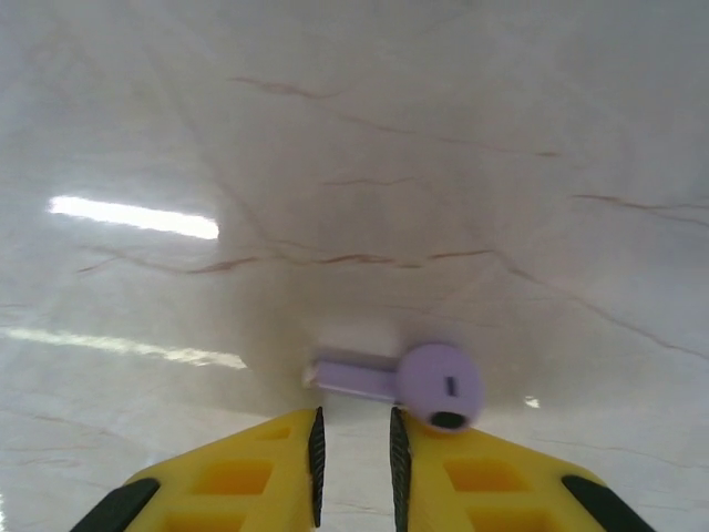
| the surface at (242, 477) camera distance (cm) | 7.0 |
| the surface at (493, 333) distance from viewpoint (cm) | 8.3 |
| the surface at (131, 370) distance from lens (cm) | 8.8 |
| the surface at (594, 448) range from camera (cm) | 10.4 |
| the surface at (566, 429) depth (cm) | 10.0 |
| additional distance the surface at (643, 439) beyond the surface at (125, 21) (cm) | 4.8 |
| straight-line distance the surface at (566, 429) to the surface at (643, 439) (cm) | 2.0 |
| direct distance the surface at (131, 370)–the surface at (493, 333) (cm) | 7.3 |
